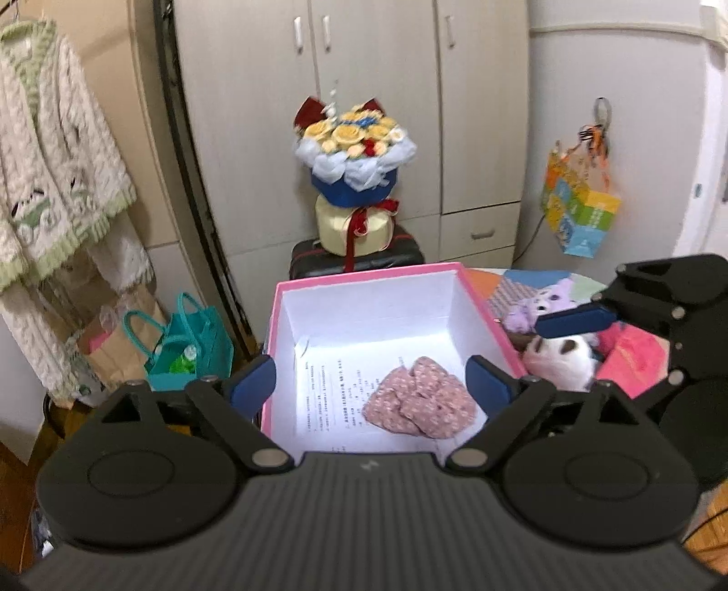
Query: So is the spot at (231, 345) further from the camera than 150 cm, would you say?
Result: no
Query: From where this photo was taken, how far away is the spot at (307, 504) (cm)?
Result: Estimated at 4.4 cm.
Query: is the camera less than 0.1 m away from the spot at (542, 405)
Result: yes
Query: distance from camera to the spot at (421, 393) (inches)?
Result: About 12.7 in from the camera.
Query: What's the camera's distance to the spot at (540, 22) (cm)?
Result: Close to 77.6 cm.
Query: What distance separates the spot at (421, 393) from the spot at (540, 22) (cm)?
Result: Approximately 119.7 cm.
